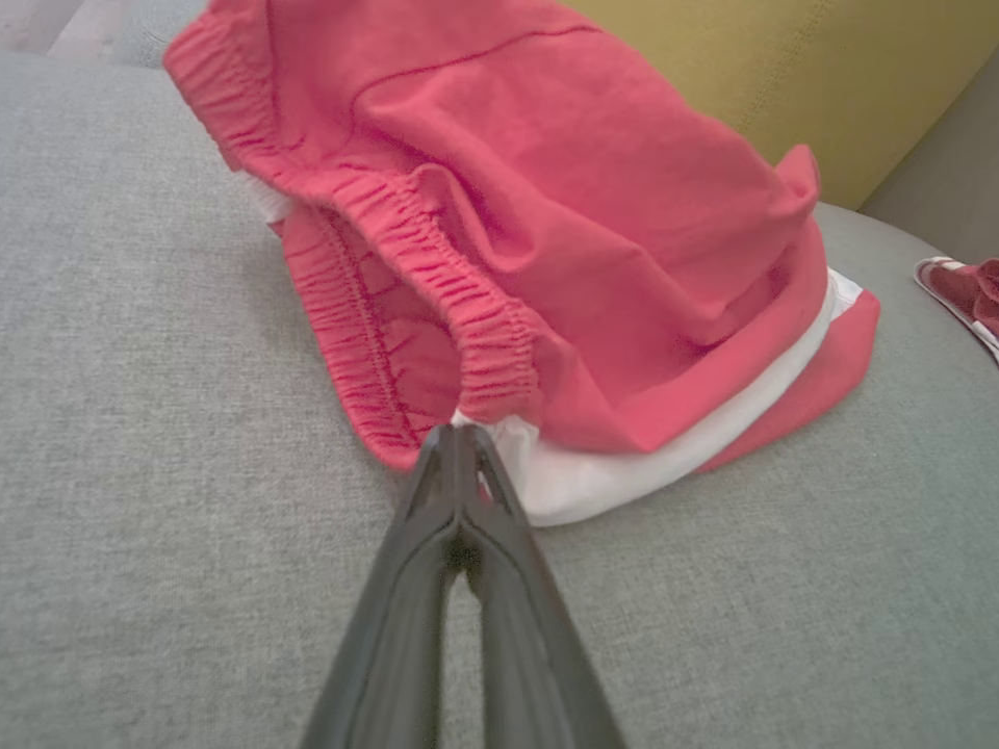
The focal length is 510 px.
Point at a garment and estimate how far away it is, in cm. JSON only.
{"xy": [582, 238], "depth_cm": 12.6}
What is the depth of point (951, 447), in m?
0.226
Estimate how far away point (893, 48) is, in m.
0.491
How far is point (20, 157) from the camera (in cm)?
18.2
